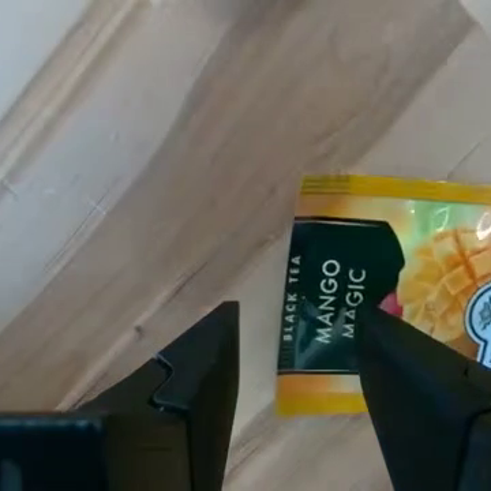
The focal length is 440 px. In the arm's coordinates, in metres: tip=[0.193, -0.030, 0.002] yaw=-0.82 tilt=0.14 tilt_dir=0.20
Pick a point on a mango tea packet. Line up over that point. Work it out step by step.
Mango tea packet: at (424, 295)
Going straight down, the gripper lands at: (303, 321)
Offset right in the image ≈ 0.032 m
Offset up in the image ≈ 0.006 m
Image right, in the arm's axes = (cos(yaw), sin(yaw)) = (cos(-0.82), sin(-0.82)) = (0.682, -0.731)
Image up, in the arm's axes = (-sin(yaw), cos(yaw)) = (0.731, 0.682)
Move = offset right · image right + offset up · image up = 0.032 · (0.682, -0.731) + 0.006 · (0.731, 0.682) = (0.026, -0.019) m
New position = tip + move = (0.193, -0.030) + (0.026, -0.019) = (0.219, -0.049) m
Distance to move = √(0.026² + (-0.019)²) = 0.032 m
Lined up already (within 0.02 m)? 0.032 ≥ 0.02, so no
